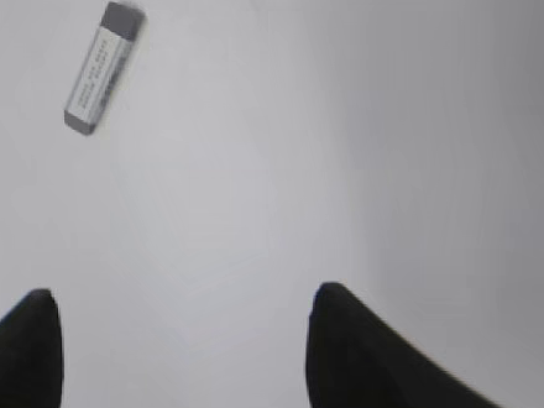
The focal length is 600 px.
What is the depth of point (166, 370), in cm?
31.3
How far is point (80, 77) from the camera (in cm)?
27.8
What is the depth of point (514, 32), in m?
0.24
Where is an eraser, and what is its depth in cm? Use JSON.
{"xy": [116, 34], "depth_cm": 27.0}
